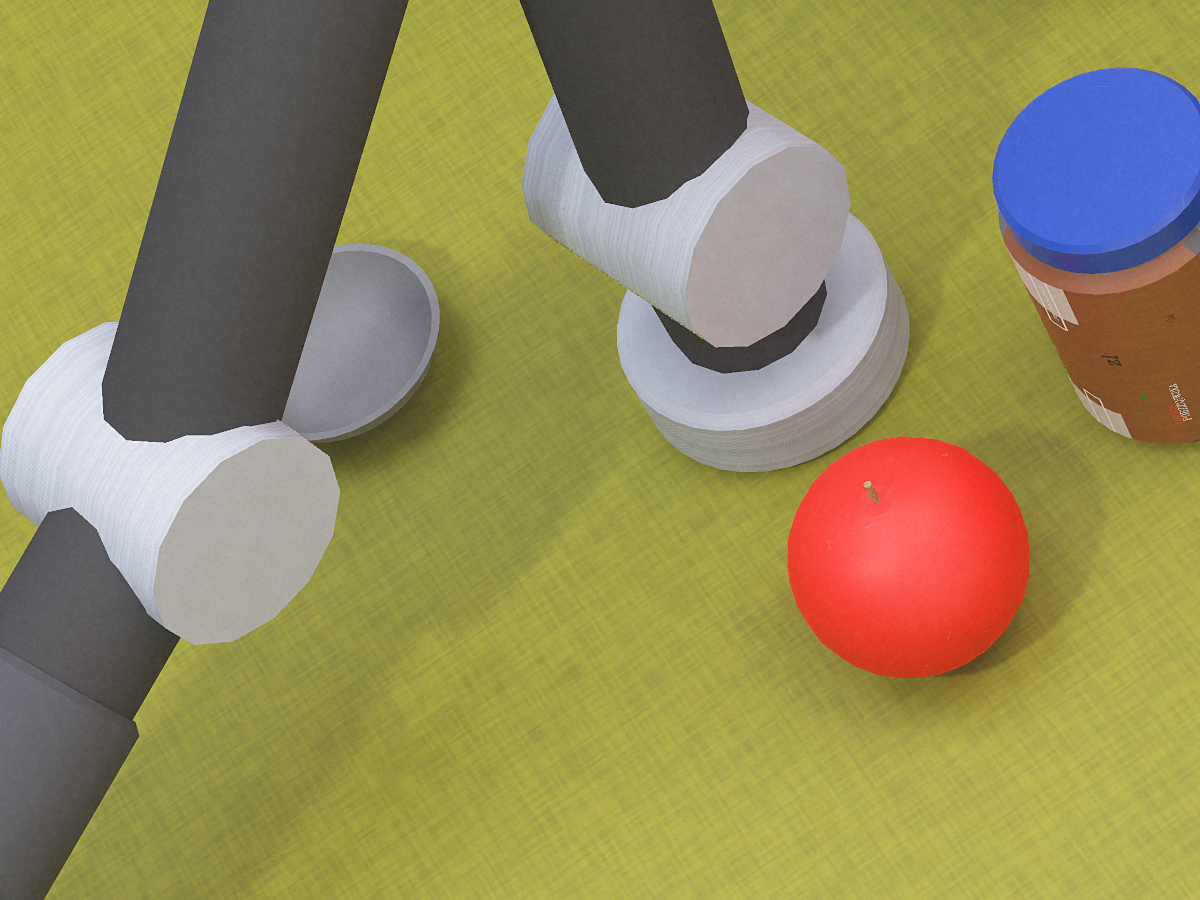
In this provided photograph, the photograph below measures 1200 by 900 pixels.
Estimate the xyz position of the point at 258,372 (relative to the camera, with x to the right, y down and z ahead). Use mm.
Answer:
(-103, -23, 1437)

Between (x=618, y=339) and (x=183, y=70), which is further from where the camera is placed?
(x=183, y=70)

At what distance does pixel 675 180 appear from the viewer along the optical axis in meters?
1.505

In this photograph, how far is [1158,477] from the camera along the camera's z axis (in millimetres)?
1553

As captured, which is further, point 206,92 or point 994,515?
point 994,515

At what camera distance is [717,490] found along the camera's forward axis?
5.281 ft

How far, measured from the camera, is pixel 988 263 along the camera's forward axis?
5.319 ft

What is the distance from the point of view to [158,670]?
1.473m

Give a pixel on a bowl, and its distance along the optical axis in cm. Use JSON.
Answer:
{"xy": [363, 344], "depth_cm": 169.0}

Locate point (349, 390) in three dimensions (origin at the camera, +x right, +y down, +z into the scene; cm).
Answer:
(-8.9, -2.1, 168.1)

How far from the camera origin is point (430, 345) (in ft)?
5.424

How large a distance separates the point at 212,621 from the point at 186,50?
15.46 inches

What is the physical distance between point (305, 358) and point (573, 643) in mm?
169

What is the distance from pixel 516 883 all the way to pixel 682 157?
24.6 centimetres

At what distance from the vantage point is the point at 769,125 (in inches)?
59.98

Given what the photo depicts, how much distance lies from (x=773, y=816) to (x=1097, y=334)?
0.188 meters

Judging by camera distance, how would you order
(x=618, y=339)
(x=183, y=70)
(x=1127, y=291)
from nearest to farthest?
(x=1127, y=291), (x=618, y=339), (x=183, y=70)

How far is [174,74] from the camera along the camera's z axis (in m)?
1.795
